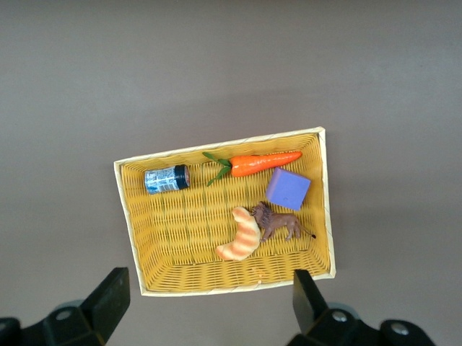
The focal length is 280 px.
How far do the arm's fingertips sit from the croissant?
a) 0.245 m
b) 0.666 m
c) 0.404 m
c) 0.404 m

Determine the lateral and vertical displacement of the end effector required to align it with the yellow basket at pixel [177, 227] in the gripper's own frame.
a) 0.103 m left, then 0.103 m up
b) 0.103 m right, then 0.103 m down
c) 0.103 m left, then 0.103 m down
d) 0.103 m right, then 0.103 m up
c) 0.103 m left, then 0.103 m down

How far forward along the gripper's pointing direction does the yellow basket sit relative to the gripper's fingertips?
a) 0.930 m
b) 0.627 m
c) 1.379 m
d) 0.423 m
d) 0.423 m

